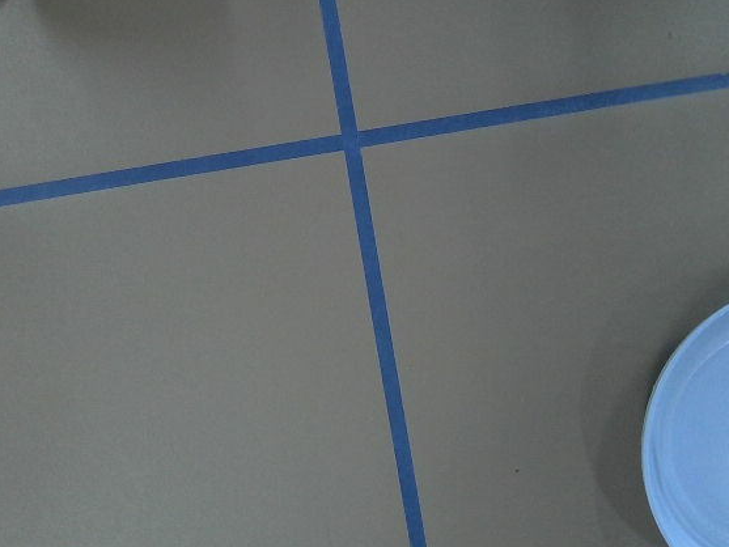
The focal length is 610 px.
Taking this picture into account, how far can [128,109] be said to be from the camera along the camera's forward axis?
0.365 metres

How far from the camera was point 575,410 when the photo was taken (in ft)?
1.252

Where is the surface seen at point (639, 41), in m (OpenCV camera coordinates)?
(0.169, -0.143, 0.378)

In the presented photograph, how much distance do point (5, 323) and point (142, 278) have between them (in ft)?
0.286

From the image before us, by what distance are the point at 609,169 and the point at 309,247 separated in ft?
0.626

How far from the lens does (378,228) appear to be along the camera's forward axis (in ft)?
1.226

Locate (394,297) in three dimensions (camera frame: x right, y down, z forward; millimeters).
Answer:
(18, 15, 375)

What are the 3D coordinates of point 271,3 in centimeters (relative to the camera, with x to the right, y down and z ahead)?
(-5.6, -16.3, 36.8)

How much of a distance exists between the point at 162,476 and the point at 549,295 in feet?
0.863

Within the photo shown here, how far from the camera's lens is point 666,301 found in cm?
38.3

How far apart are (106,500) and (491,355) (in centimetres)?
25.3

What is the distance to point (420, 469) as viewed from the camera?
1.239ft

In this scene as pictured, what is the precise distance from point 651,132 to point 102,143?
1.099ft

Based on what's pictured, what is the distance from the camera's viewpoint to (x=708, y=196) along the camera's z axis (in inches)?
15.05

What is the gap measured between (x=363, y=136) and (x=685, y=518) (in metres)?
0.312

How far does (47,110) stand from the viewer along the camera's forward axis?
0.363m

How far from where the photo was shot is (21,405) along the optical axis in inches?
14.41

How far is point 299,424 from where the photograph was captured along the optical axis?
374mm
